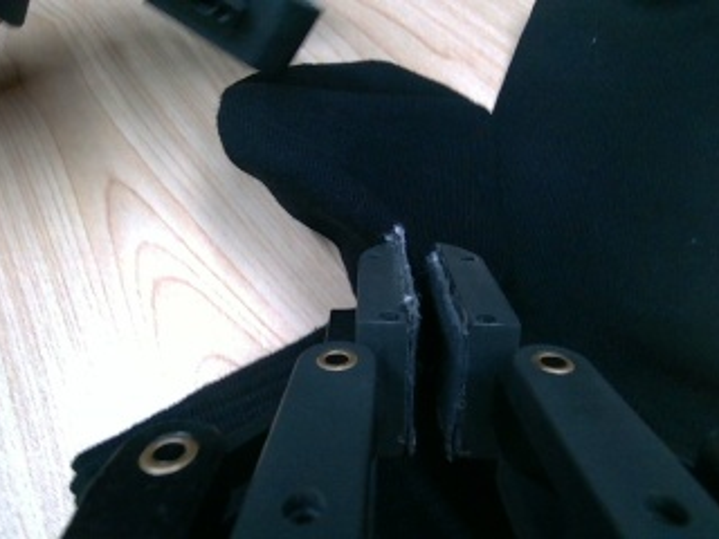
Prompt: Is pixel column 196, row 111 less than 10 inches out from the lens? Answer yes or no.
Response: Yes

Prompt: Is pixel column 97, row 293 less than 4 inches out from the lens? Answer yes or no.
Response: No

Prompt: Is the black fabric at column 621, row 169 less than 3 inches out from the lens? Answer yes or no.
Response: No

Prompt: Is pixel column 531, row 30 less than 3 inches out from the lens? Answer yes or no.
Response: No

